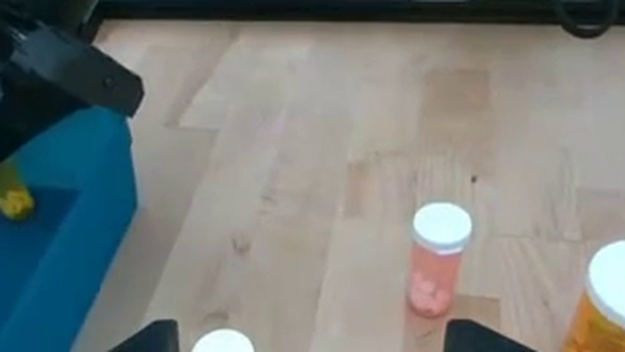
| distance camera to the spot at pixel column 345, row 83 | 48.7cm |
| real distance the spot at pixel column 435, row 75 to the spot at pixel column 318, row 226 | 17.5cm |
| distance between the spot at pixel column 250, row 127 and the spot at pixel column 383, row 100 | 9.9cm |
| depth order the spot at pixel column 274, row 18 vs the spot at pixel column 435, row 75 - farther | the spot at pixel column 274, row 18 |
| farthest of the spot at pixel column 383, row 100 and the spot at pixel column 497, row 189 | the spot at pixel column 383, row 100 |
| far object the spot at pixel column 250, row 127 vs the spot at pixel column 318, row 226 | the spot at pixel column 250, row 127 |
